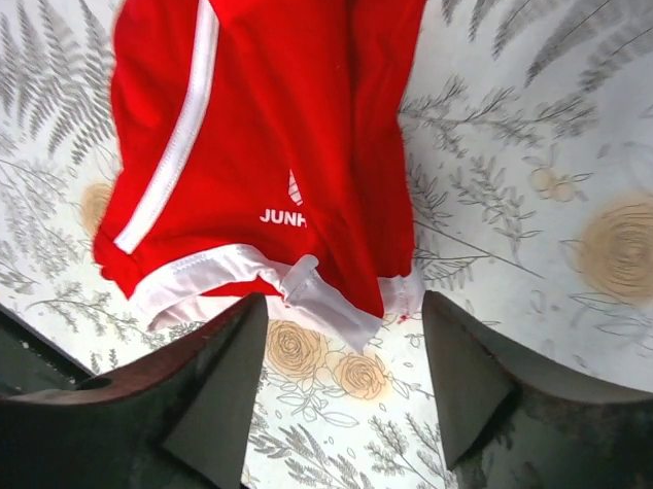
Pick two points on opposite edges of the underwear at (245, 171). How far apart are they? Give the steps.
Physical size ≈ 14.2 cm
Edges: (121, 171), (405, 172)
Apparent size = sqrt((405 - 121)^2 + (172 - 171)^2) = 284 px
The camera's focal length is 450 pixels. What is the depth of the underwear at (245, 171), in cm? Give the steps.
Distance from the camera = focal length * physical size / apparent size = 450 * 14.2 / 284 = 22.5 cm
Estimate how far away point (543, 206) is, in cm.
19.3
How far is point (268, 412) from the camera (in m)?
0.265
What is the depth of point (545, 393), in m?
0.065
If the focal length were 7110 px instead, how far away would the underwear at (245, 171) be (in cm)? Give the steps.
Distance from the camera = focal length * physical size / apparent size = 7110 * 14.2 / 284 = 355.5 cm
